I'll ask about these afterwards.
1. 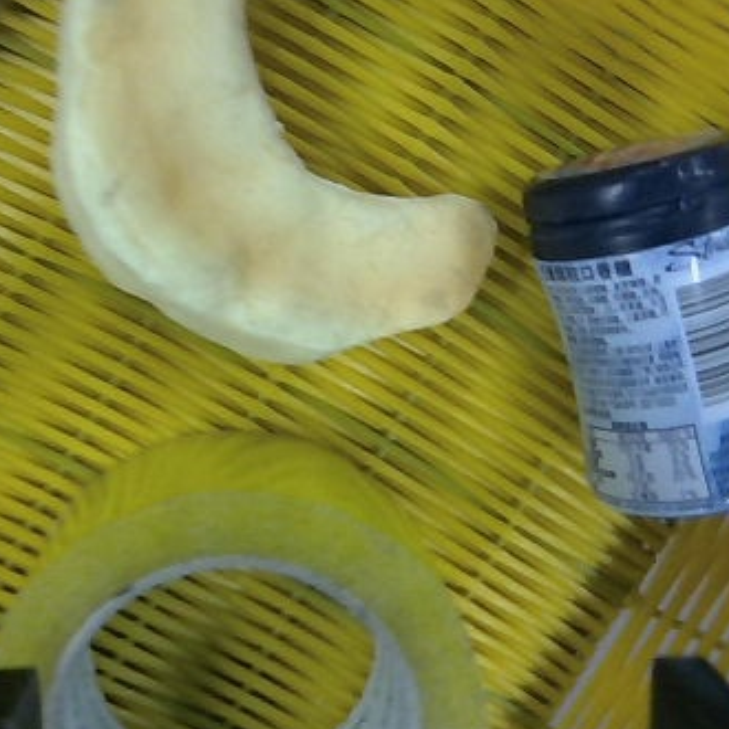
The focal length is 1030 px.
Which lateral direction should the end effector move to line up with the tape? left
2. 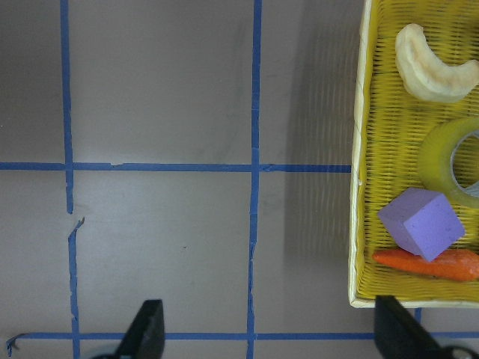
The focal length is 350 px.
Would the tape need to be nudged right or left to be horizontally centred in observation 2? left
